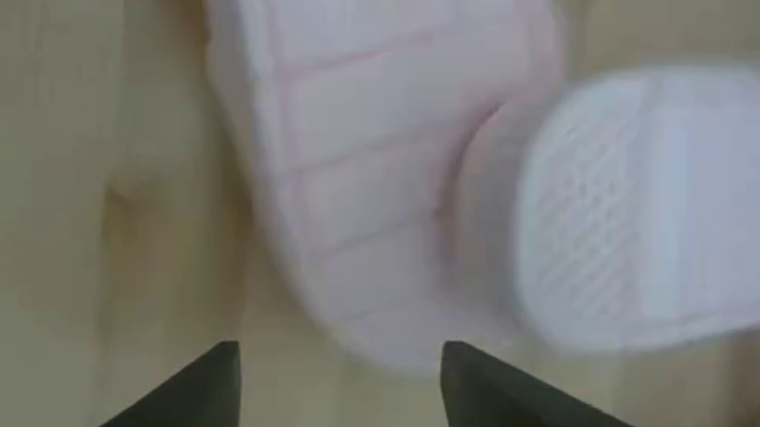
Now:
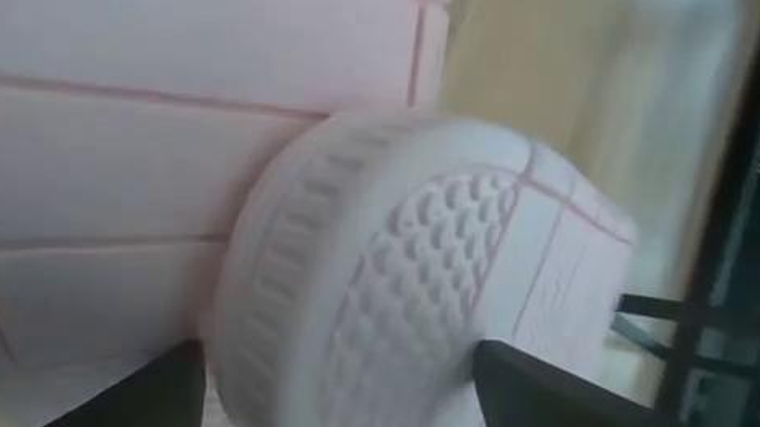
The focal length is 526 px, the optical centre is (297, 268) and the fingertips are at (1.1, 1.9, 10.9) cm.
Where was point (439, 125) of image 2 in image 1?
[566, 97]
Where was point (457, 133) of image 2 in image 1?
[582, 96]
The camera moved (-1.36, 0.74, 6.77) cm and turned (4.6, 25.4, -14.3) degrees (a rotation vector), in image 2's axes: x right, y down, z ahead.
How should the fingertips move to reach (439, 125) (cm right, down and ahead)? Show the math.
Match in image 1: (566, 97)
Lens distortion: small
With the camera's turn undone = (566, 97) rotated by (-4.6, -25.4, 14.3) degrees = (336, 195)
Disparity in x = 336 - 439 = -103 px
Pixels from centre = 336 - 297 = 39 px
Depth = (focal length · move right - pixels from centre · move ahead) / disparity = (526 · (-1.36) - 39 · 6.77) / (-103) = (-715.36 - 264.03) / (-103) = -979.39 / (-103) = 9.5 cm
Right of the camera = (x - centre x) · depth / focal length = (439 - 297) · 9.5 / 526 = 2.6 cm
Down from the camera = (y - centre y) · depth / focal length = (125 - 268) · 9.5 / 526 = -2.6 cm
Offset = (right, down, depth) - fingertips = (2.6, -2.6, 9.5) - (1.1, 1.9, 10.9) = (1.5, -4.5, -1.4) cm
Between the fingers? no
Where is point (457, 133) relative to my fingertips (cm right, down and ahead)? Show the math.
Match in image 1: (582, 96)
Lens distortion: small
With the camera's turn undone = (582, 96) rotated by (-4.6, -25.4, 14.3) degrees = (347, 198)
Disparity in x = 347 - 457 = -110 px
Pixels from centre = 347 - 297 = 50 px
Depth = (focal length · move right - pixels from centre · move ahead) / disparity = (526 · (-1.36) - 50 · 6.77) / (-110) = (-715.36 - 338.5) / (-110) = -1053.86 / (-110) = 9.6 cm
Right of the camera = (x - centre x) · depth / focal length = (457 - 297) · 9.6 / 526 = 2.9 cm
Down from the camera = (y - centre y) · depth / focal length = (133 - 268) · 9.6 / 526 = -2.5 cm
Offset = (right, down, depth) - fingertips = (2.9, -2.5, 9.6) - (1.1, 1.9, 10.9) = (1.8, -4.4, -1.3) cm
Between the fingers? no
